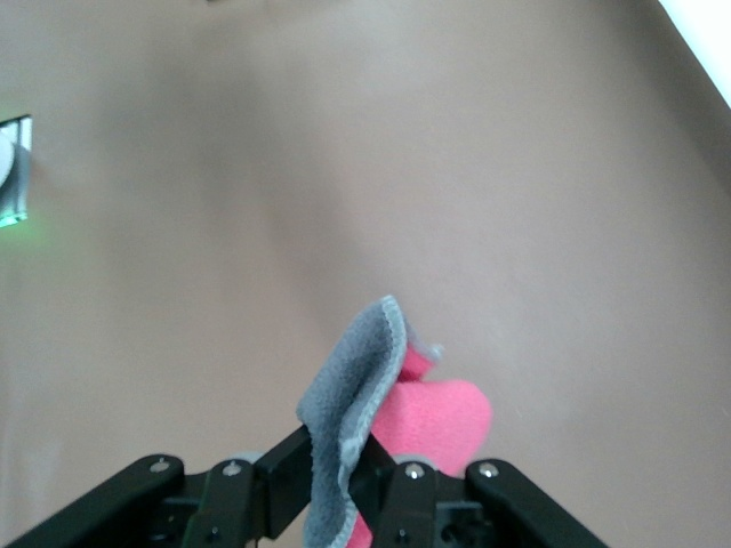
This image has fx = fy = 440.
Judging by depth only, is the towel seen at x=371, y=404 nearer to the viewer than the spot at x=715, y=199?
Yes
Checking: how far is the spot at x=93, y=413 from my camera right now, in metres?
0.526 metres
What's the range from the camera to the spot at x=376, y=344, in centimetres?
14.7 centimetres
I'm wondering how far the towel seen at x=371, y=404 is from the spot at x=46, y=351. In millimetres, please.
600 millimetres
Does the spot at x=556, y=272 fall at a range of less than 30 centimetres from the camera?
No
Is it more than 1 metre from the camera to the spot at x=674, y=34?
No
